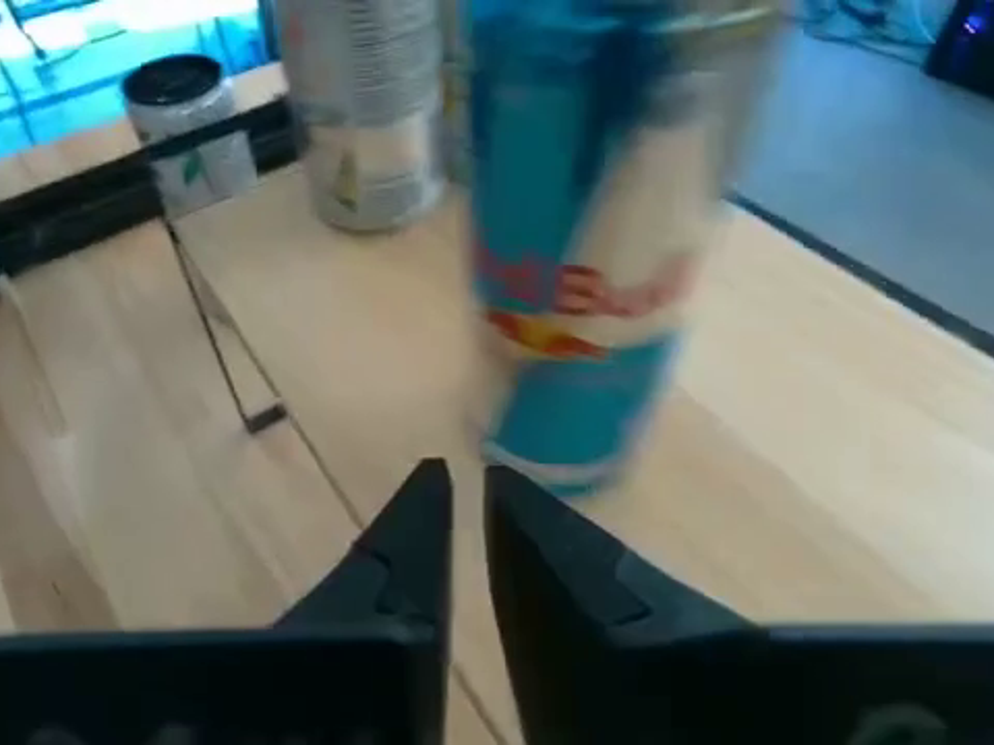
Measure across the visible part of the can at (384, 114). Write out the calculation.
Actual size ≈ 5.1 cm
Edges: (296, 116), (439, 114)
Size in pixels = √((439 - 296)² + (116 - 114)²) = 143 px
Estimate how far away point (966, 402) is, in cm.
20.2
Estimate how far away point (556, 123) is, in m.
0.107
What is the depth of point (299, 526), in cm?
35.3
